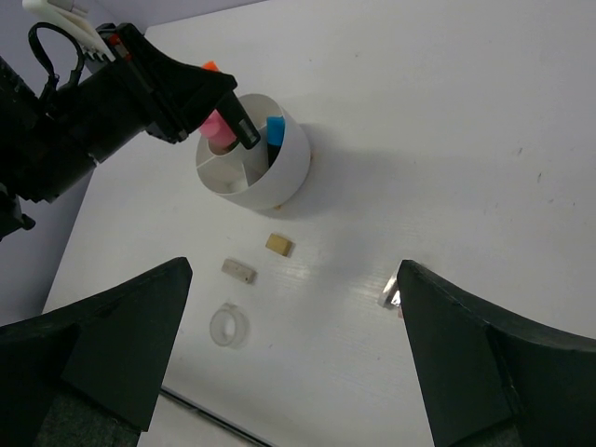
> Would the marker at (276, 123) remain out ahead of the end effector after it moves 42 centimetres forward? (yes/no)
No
> Does the end effector need a leftward or rightward shift to align with the marker at (276, 123)?
Left
